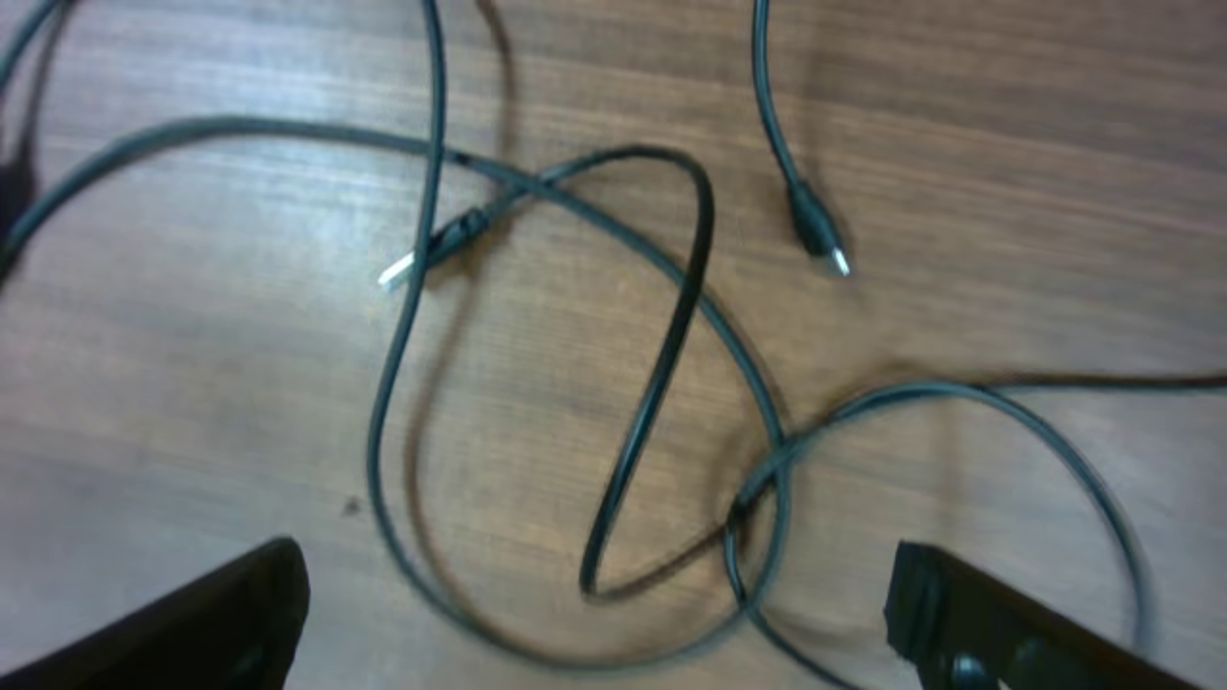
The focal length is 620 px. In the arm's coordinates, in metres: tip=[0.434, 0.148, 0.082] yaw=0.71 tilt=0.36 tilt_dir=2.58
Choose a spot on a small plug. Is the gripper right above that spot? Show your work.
Small plug: at (815, 229)
Where the gripper would land: (642, 434)
Error right in the image ~ 0.048 m
Error up in the image ~ 0.060 m
Image right, in the arm's axes = (cos(yaw), sin(yaw)) = (cos(0.71), sin(0.71)) = (0.758, 0.652)
Image up, in the arm's axes = (-sin(yaw), cos(yaw)) = (-0.652, 0.758)
Move = error right * image right + error up * image up = 0.048 * (0.758, 0.652) + 0.060 * (-0.652, 0.758) = (-0.003, 0.077) m
New position = tip + move = (0.434, 0.148) + (-0.003, 0.077) = (0.431, 0.225) m
Length of the move = sqrt((-0.003)**2 + 0.077**2) = 0.077 m
Lined up (within 0.02 m)? 0.077 >= 0.02, so no
